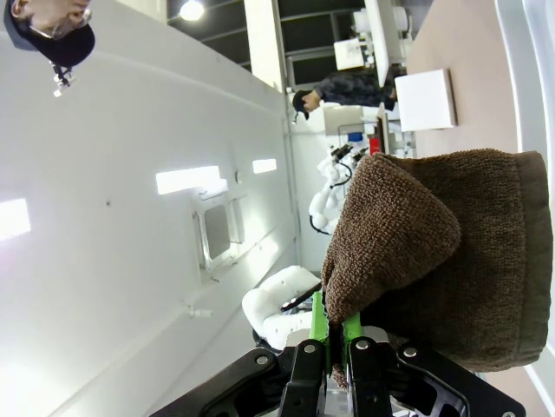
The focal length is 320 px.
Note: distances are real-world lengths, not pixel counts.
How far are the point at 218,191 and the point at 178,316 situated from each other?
1.50m

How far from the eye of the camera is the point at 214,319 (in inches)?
126.20

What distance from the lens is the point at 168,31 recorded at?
8.790 feet

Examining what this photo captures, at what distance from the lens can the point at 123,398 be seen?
6.010 ft

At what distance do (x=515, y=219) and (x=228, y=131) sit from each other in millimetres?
4000

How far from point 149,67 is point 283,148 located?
144.75 inches

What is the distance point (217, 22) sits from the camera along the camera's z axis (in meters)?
5.40

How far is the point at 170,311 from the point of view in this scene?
2.54 meters

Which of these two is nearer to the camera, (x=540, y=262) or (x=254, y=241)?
(x=540, y=262)

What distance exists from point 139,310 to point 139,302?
0.197ft

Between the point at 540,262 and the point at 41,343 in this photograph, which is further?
the point at 41,343

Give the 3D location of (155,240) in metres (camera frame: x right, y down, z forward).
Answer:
(-0.963, 0.182, 2.473)

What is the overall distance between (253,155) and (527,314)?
464.3 centimetres

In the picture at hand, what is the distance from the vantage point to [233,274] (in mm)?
3739

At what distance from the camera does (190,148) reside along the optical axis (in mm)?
3064

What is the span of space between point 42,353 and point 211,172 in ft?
8.29

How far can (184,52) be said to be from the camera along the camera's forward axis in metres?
2.97

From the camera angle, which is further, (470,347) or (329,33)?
(329,33)

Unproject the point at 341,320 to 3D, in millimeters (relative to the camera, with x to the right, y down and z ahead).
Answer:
(26, 39, 115)

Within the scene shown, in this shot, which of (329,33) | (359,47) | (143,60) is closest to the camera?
(143,60)

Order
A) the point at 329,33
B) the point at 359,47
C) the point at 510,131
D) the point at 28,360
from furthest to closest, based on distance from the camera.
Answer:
1. the point at 329,33
2. the point at 359,47
3. the point at 28,360
4. the point at 510,131

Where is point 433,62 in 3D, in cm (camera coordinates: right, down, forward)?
(33.2, -32.1, 54.4)

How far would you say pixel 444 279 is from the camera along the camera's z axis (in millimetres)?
120
